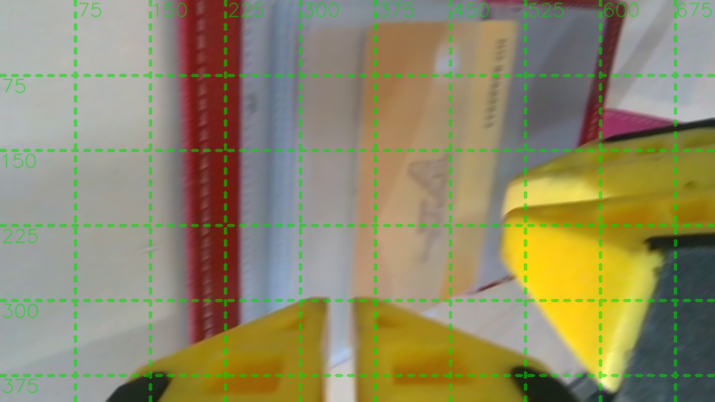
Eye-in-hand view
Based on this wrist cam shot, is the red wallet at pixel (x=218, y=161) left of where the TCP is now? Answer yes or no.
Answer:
yes
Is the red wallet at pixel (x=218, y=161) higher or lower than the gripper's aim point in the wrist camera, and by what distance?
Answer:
up: 1.1 inches
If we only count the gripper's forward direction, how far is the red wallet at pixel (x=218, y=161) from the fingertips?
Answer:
about 0.6 inches
